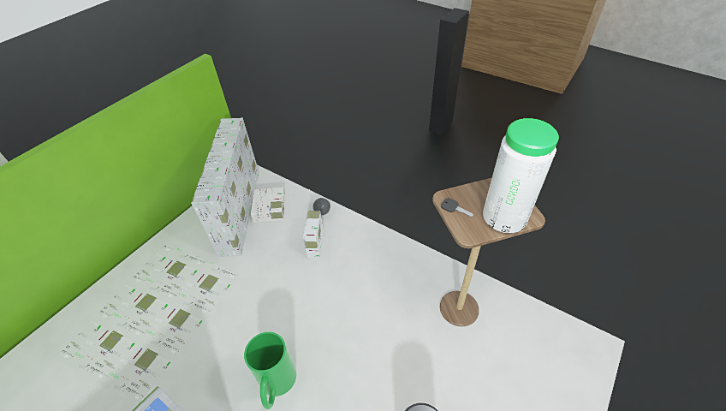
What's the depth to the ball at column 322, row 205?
Estimated at 97.0 centimetres.
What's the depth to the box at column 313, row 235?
Estimated at 85.3 centimetres.
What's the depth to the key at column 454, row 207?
Estimated at 59.4 centimetres.
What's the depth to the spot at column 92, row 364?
Estimated at 76.8 centimetres.
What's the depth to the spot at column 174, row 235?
Estimated at 97.4 centimetres.
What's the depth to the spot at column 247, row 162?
Estimated at 100.8 centimetres.
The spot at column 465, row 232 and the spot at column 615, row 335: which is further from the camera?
The spot at column 615, row 335 is deeper.
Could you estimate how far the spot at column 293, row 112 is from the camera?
The spot at column 293, row 112 sits about 281.8 centimetres away.
